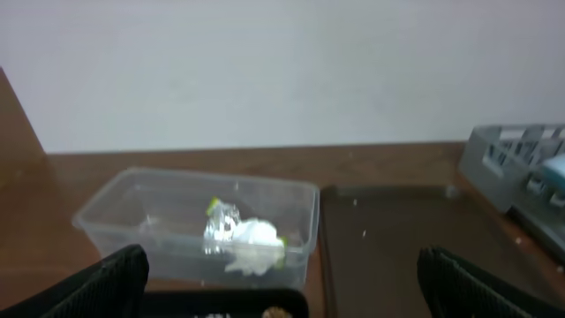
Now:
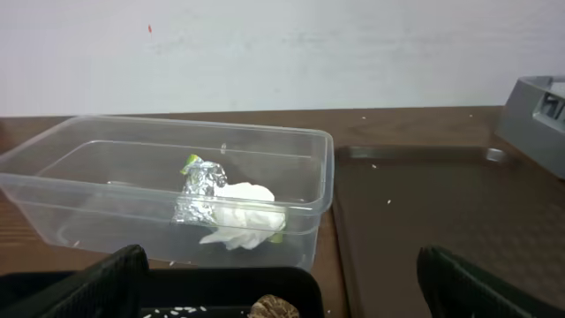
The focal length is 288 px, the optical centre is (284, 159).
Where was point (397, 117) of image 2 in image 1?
[378, 155]
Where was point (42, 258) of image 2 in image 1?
hidden
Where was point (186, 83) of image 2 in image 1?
[202, 126]
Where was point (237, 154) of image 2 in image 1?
[248, 196]
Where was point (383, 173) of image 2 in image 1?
[362, 209]
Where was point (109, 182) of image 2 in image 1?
[147, 218]
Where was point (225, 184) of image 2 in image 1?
[239, 221]
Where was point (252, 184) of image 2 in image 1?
[259, 219]
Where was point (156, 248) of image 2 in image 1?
[190, 272]
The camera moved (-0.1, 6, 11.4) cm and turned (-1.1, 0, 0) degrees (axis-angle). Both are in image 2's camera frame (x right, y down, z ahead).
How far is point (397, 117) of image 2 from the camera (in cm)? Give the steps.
In image 1: (378, 155)
Lens distortion: small
Corrected for the turn = (378, 155) rotated by (1.1, 0, 0) degrees = (378, 149)
Shift in y = 149 − 117 = 32 px
Pixels from centre = 149 − 159 = -10 px
Depth = (focal length × move down − pixels from centre × move ahead) ÷ shift = (288 × 6 − (-10) × 11.4) ÷ 32 = (1728 − (-114)) ÷ 32 = 1842 ÷ 32 = 57.6 cm
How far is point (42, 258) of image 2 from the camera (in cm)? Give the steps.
In image 1: hidden, so can't triangulate
Depth by eye ≈ 29.3 cm
